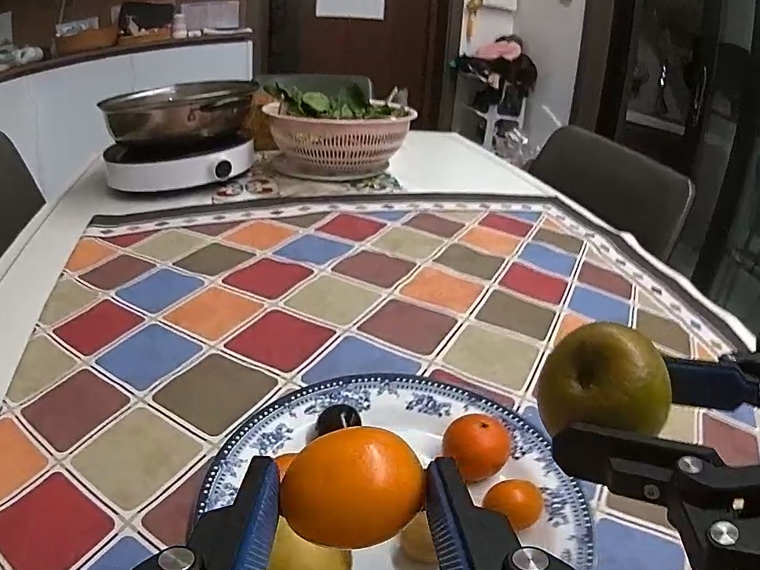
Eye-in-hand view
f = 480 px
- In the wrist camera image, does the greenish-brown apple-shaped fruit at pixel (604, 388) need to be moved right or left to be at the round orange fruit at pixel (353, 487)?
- Left.
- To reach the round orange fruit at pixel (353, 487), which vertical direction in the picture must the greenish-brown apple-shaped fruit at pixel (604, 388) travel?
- Down.
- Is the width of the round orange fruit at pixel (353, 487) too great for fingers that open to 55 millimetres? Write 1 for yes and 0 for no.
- 0
